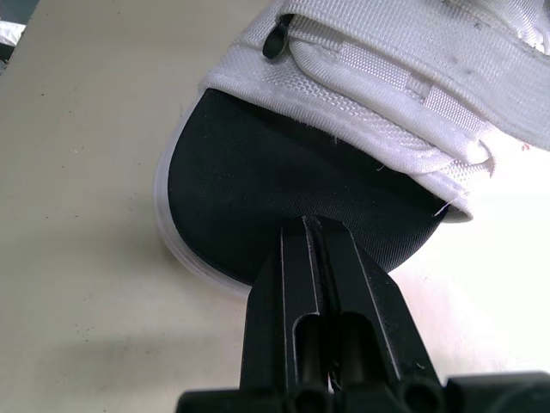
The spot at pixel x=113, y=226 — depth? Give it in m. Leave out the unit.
0.112

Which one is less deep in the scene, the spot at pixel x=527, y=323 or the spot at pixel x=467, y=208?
spot at pixel x=467, y=208

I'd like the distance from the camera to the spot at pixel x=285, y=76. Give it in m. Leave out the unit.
0.096

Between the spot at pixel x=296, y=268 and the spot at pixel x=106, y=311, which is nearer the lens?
spot at pixel x=296, y=268

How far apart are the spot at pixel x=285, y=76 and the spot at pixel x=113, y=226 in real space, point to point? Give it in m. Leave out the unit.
0.074

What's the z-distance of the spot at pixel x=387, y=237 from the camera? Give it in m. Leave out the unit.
0.105

